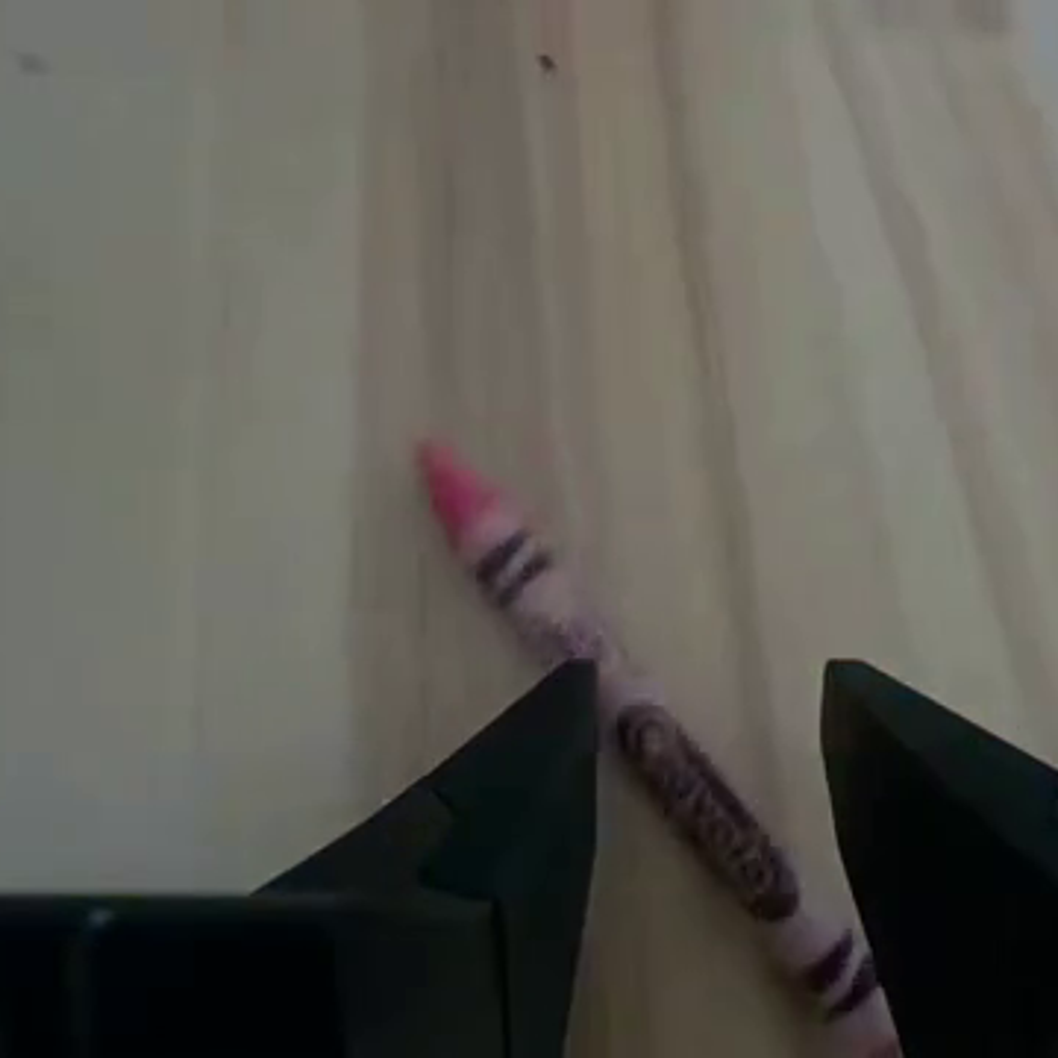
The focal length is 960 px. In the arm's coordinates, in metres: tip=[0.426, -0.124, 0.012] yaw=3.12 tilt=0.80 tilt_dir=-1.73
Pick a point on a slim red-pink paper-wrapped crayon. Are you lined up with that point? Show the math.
Slim red-pink paper-wrapped crayon: at (624, 721)
Where the gripper would land if it went straight down: (696, 721)
Error right in the picture ≈ -0.009 m
Error up in the picture ≈ -0.001 m
Picture right, in the arm's axes = (cos(yaw), sin(yaw)) = (cos(3.12), sin(3.12)) = (-1.000, 0.022)
Picture up, in the arm's axes = (-sin(yaw), cos(yaw)) = (-0.022, -1.000)
Move = error right * picture right + error up * picture up = -0.009 * (-1.000, 0.022) + (-0.001) * (-0.022, -1.000) = (0.009, 0.001) m
Target = tip + move = (0.426, -0.124) + (0.009, 0.001) = (0.435, -0.123) m
Length of the move = sqrt(0.009^2 + 0.001^2) = 0.009 m
Lined up (within 0.02 m)? 0.009 < 0.02, so yes
